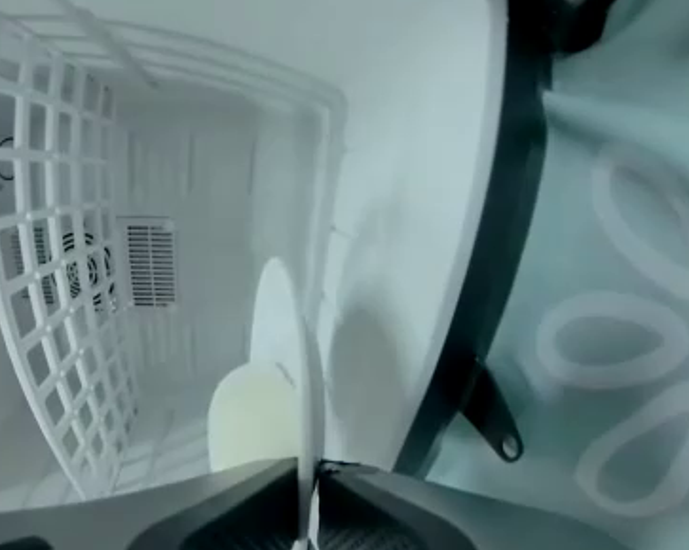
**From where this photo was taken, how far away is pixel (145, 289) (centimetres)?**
I'd estimate 25.3 cm.

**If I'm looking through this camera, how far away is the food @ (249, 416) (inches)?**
Depth: 4.7 in.

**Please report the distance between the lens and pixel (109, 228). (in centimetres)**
Roughly 21.7 cm.

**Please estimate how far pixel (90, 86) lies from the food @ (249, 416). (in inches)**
My estimate is 9.7 in.

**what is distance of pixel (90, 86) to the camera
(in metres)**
0.141 m from the camera.

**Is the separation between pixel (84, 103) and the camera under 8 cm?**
No.

